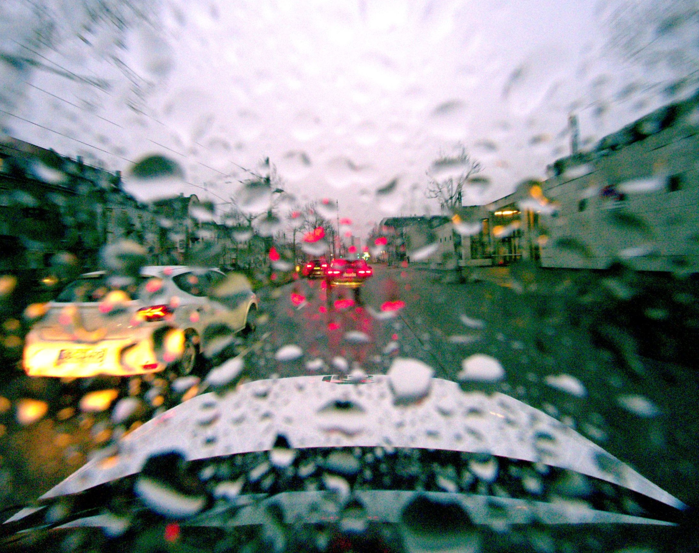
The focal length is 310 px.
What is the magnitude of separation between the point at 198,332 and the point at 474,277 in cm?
1436

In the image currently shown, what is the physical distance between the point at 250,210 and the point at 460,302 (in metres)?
12.6

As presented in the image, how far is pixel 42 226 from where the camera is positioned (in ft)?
119

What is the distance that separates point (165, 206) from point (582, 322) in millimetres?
73764

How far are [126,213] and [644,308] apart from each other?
62.3 meters

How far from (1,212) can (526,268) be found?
50770 mm

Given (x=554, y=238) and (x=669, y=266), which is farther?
(x=554, y=238)

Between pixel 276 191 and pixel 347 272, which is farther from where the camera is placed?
pixel 276 191

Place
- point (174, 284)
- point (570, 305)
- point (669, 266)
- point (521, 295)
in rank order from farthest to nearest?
point (669, 266) > point (521, 295) > point (570, 305) > point (174, 284)

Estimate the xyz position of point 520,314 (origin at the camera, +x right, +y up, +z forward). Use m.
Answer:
(3.88, -0.84, 7.26)

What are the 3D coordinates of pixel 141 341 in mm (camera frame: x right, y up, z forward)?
(-2194, -671, 3286)

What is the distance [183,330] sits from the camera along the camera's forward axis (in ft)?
12.8

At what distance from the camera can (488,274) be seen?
1862 centimetres

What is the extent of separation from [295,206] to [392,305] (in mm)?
21330

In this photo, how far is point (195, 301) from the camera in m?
4.30

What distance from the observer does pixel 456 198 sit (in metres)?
17.3

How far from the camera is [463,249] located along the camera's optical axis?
93.8 ft

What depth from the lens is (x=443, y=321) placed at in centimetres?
717

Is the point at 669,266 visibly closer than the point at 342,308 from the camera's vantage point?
No

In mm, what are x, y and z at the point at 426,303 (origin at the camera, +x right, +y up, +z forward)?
(2454, -811, 10092)

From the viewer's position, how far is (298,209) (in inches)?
1163

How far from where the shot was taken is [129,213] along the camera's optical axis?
167 feet

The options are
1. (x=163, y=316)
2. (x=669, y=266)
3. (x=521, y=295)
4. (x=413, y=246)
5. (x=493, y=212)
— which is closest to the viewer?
(x=163, y=316)
